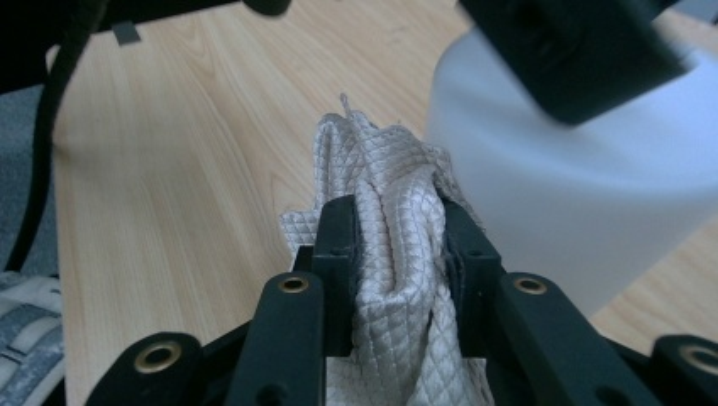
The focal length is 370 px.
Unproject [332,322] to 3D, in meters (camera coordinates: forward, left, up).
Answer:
(0.078, 0.005, -0.025)

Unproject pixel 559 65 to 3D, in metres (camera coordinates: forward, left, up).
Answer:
(0.074, -0.041, 0.028)

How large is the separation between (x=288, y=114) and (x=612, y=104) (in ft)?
0.794

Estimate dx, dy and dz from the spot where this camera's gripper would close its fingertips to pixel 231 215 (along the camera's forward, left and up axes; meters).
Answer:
(0.110, 0.085, 0.001)

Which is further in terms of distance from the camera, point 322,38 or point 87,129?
point 322,38

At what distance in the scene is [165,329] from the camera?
178mm

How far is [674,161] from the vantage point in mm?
81

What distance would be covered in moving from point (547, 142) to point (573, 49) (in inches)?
0.95

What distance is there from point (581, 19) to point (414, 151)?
57mm

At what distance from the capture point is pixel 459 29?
371 millimetres

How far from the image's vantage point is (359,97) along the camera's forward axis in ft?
0.981

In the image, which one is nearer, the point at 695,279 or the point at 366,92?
the point at 695,279

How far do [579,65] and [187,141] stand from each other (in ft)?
0.847

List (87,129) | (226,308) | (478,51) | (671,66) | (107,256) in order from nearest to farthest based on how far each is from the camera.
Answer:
(671,66), (478,51), (226,308), (107,256), (87,129)

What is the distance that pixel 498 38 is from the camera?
7.7 centimetres

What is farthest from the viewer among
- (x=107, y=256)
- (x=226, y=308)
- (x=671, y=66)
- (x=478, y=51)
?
(x=107, y=256)

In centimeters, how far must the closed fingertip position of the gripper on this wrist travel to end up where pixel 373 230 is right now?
1.9

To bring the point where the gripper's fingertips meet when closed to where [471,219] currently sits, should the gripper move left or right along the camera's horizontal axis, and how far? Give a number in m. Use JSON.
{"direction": "right", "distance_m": 0.020}

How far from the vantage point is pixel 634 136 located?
86 mm

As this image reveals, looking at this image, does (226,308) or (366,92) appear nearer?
(226,308)

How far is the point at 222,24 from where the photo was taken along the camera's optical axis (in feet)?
1.264

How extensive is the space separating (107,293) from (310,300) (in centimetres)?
17.7

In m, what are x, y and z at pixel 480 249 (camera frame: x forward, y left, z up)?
(0.079, -0.026, -0.010)

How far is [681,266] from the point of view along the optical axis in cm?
19.7

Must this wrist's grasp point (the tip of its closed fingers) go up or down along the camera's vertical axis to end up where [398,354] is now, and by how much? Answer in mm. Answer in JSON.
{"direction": "down", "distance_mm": 24}

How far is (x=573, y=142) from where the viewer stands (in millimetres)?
87

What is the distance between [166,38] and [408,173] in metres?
0.369
